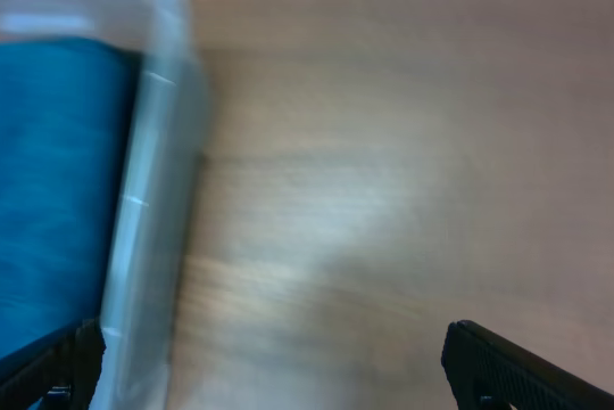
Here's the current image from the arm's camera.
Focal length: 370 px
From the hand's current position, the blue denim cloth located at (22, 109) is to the left.
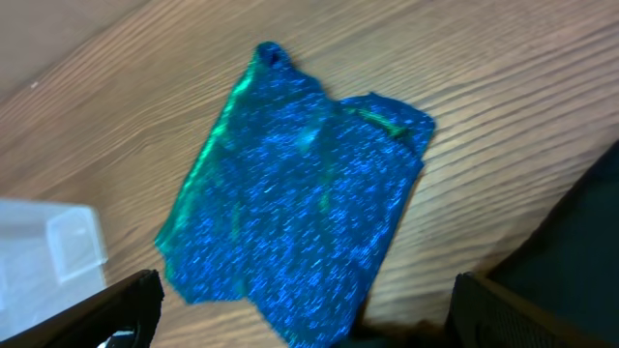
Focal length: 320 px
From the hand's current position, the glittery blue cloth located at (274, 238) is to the left.
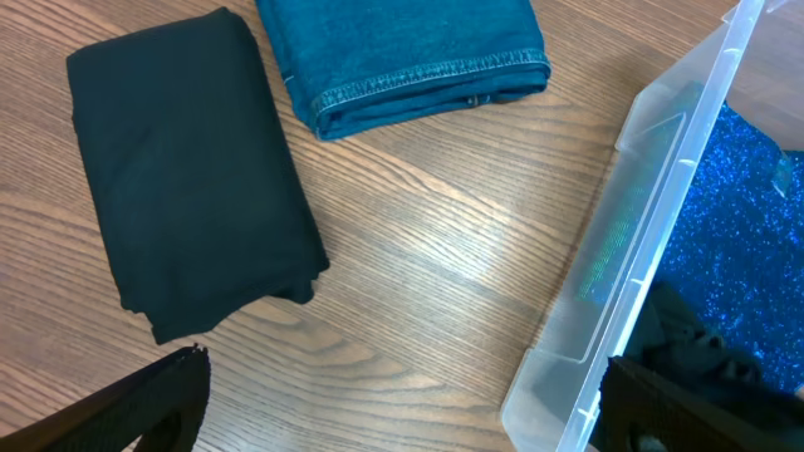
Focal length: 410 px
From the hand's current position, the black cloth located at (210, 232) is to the left.
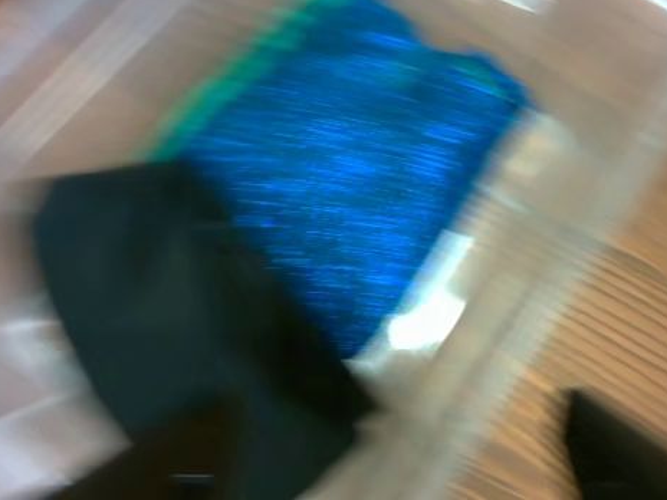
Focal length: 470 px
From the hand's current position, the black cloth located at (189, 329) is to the left.
